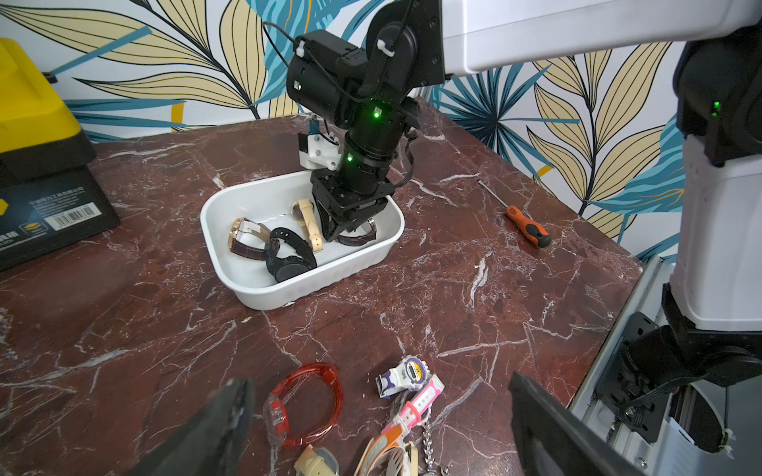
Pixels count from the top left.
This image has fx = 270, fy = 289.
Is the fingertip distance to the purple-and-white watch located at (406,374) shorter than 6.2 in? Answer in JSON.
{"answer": false}
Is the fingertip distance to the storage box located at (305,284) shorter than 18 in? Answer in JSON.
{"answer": true}
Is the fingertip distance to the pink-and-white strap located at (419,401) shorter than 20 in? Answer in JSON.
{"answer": true}
